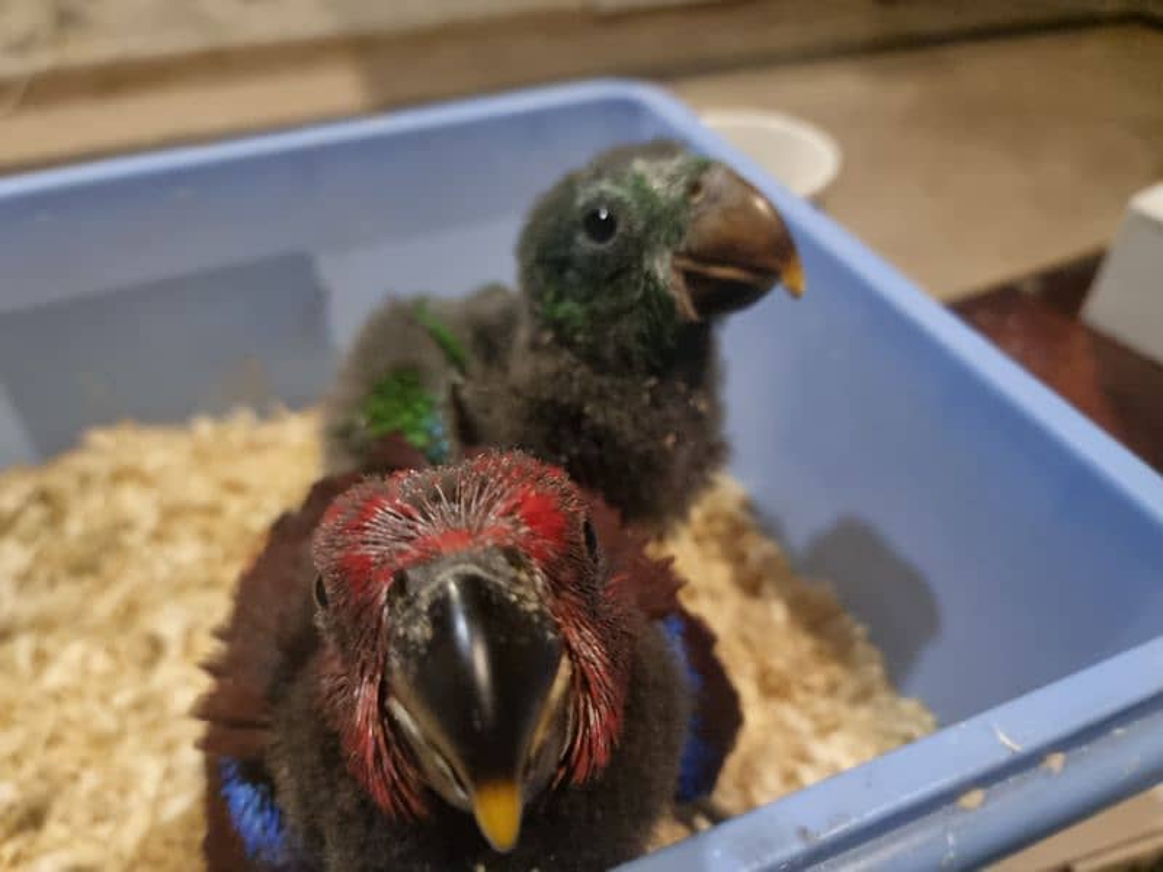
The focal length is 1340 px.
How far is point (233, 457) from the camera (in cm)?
34.0
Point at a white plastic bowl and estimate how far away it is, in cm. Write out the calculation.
Location: (781, 147)
Edge pixels: (710, 111), (835, 176)
Size in pixels = √((835 - 710)² + (176 - 111)²) = 141 px
Real size ≈ 4.0 cm
Depth = focal length · real size / size in pixels = 1340 · 4.0 / 141 = 38.0 cm
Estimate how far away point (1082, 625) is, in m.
0.249
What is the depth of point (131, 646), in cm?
29.2
